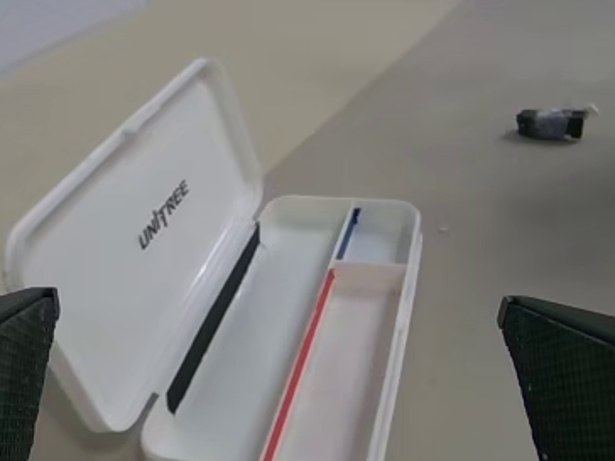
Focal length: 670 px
Note to self: check how much farther the surface at <345, 277> is from the camera than the surface at <159, 407>. I need it in cm. Digits only. Answer: 7.1
distance from camera to the surface at <217, 254>, in cm? Digits only. Answer: 31.2
Which of the surface at <261, 215> and the surface at <137, 347> is at the greater distance from the camera? Answer: surface at <261, 215>
Determine whether the surface at <392, 282> or the surface at <75, 228> is closer to the camera. Answer: surface at <75, 228>
